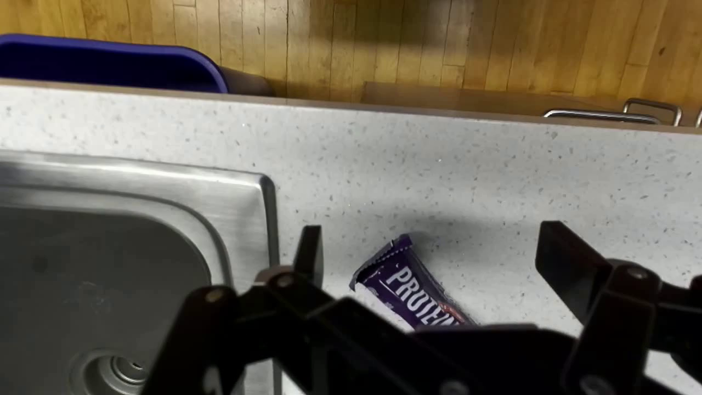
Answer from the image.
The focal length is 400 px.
Using depth, how far is the point at (224, 163) from the point at (296, 231), in centimetres? Leave out the unit. 6.4
What's the distance from my viewpoint to the speckled off-white counter at pixel (439, 159), in centimetres? Leave out the unit. 25.3
For this image, determine the depth of the point at (296, 231). [centimetres] Leave out the unit. 27.1
